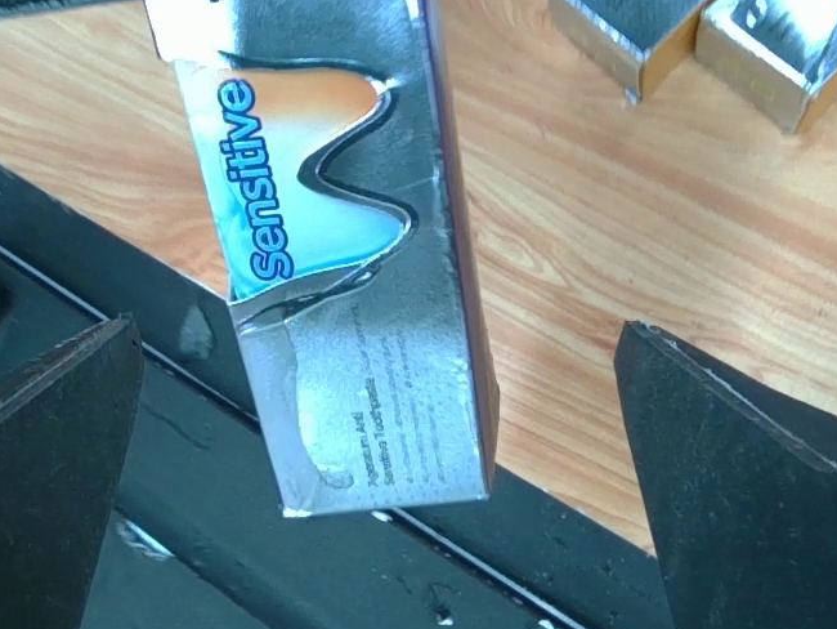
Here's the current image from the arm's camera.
Moving forward 6.5 centimetres along where it's aimed, does the hand stay short of the silver carton seen at (312, 71)?
Answer:
No
By how much, and which way, is the silver carton seen at (312, 71) off to the side of the gripper? Roughly is fine.
Answer:
1 centimetre left or so.
